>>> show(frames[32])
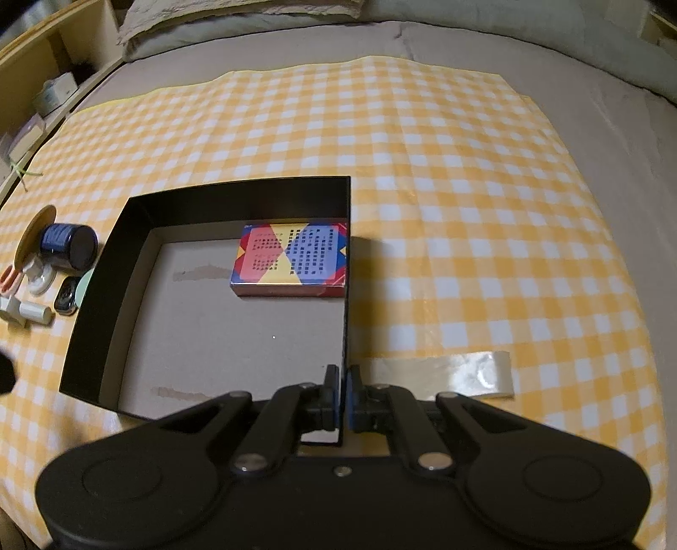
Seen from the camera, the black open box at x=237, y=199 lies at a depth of 23 cm.
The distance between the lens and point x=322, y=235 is 24 cm.
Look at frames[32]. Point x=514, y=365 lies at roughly 21 cm from the camera.
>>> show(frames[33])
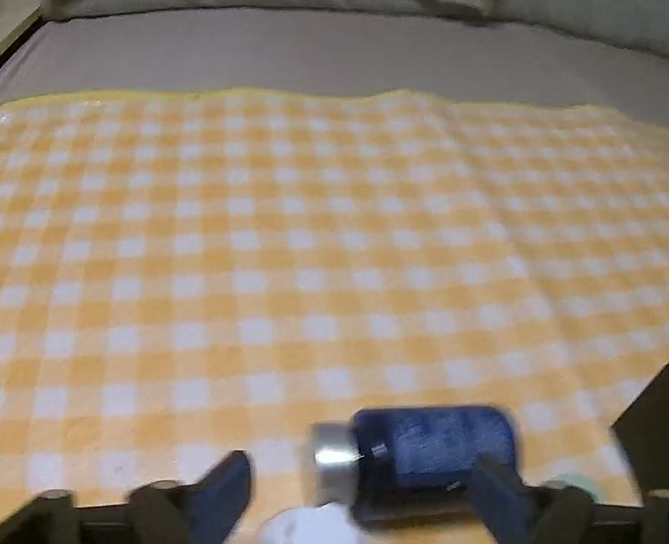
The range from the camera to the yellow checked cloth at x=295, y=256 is 34 cm.
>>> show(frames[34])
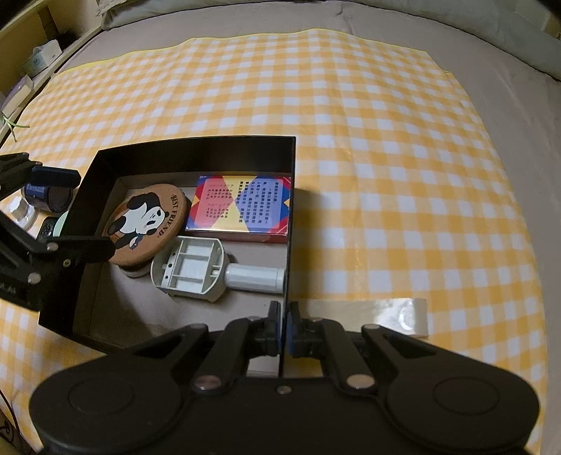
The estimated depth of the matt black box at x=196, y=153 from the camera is 21 cm.
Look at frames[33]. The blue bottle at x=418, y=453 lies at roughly 20 cm from the camera.
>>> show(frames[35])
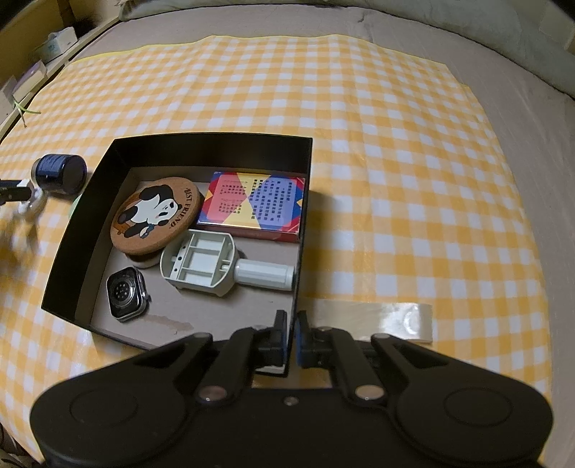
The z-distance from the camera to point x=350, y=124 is 30 cm.
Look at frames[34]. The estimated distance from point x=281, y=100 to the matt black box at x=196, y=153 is 16 cm.
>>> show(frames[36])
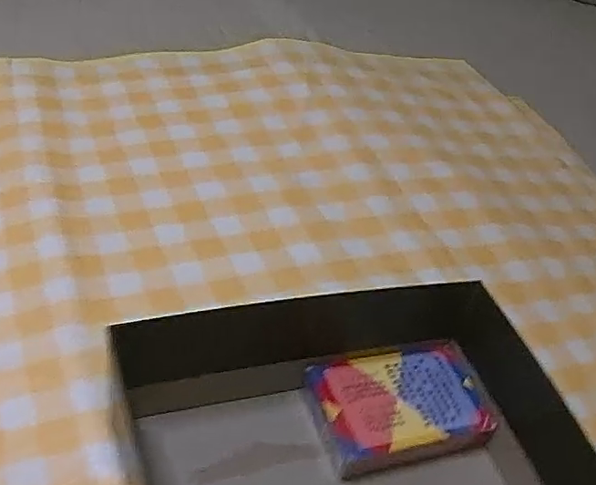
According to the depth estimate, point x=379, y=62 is 70 cm from the camera.
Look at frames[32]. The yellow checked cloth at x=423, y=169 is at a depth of 30 cm.
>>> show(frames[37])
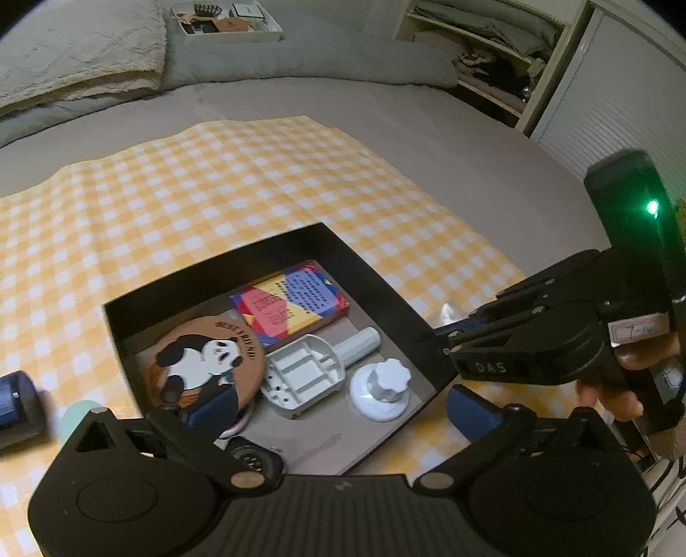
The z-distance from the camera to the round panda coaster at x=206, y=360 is 22 cm.
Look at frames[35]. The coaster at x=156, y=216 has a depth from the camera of 22 cm.
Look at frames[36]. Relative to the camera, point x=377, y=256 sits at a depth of 46 cm.
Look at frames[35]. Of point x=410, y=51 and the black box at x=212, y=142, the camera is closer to the black box at x=212, y=142.
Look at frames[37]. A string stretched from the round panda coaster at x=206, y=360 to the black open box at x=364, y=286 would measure 14 cm.
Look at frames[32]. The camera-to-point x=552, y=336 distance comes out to 22 cm.
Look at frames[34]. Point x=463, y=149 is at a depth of 28 cm.
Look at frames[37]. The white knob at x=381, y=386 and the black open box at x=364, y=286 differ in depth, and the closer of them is the white knob.
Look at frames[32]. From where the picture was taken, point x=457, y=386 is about 20 cm away.
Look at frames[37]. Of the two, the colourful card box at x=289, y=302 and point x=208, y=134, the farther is point x=208, y=134.
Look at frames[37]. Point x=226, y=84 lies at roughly 68 cm from the camera.
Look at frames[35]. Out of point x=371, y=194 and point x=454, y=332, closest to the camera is point x=454, y=332.
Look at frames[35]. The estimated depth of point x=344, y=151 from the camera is 28 cm.
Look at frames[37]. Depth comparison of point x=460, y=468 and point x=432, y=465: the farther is point x=432, y=465.
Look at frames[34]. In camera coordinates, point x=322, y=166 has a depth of 26 cm.
